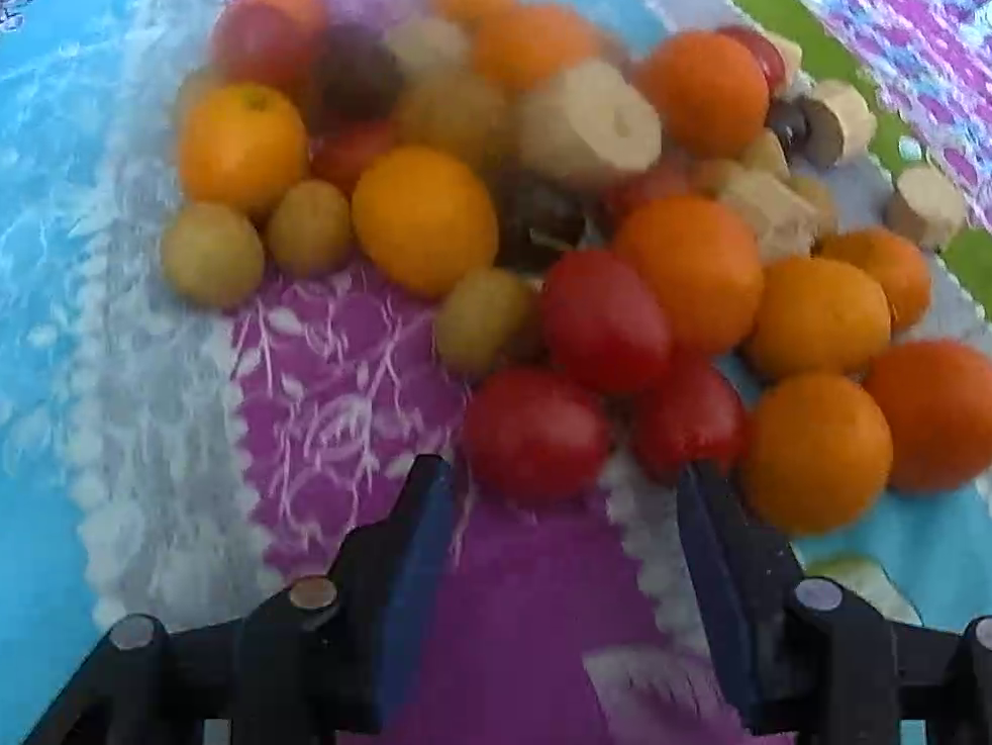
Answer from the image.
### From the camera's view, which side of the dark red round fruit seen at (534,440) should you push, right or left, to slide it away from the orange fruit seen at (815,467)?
right

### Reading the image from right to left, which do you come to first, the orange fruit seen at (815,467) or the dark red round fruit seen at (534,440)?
the orange fruit

